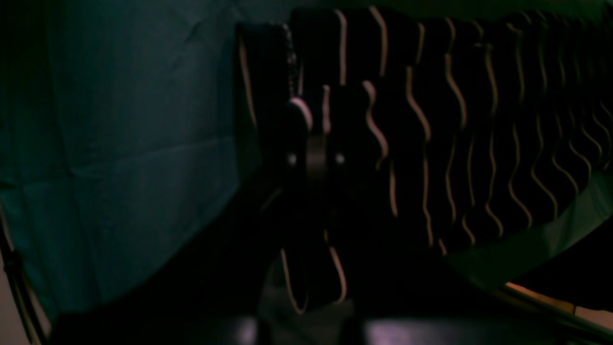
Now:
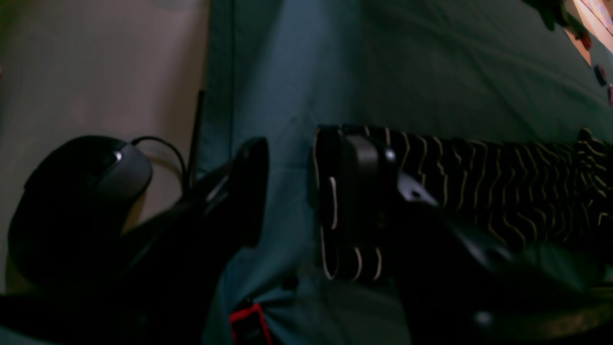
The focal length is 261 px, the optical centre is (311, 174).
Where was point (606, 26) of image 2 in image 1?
out of view
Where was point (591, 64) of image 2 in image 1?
out of view
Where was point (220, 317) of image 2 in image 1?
out of view
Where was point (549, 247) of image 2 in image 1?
[594, 182]
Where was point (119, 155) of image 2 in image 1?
out of view
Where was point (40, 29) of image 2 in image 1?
out of view
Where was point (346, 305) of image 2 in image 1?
[327, 320]
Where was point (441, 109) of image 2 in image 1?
out of view
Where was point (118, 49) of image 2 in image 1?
out of view
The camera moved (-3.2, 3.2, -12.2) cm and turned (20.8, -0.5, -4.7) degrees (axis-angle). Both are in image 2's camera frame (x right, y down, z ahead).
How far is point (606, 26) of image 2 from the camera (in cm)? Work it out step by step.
In image 1: out of view, so can't triangulate
Estimated depth ≈ 63.3 cm
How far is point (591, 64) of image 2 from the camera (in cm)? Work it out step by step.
In image 1: out of view, so can't triangulate
Estimated depth ≈ 56.5 cm
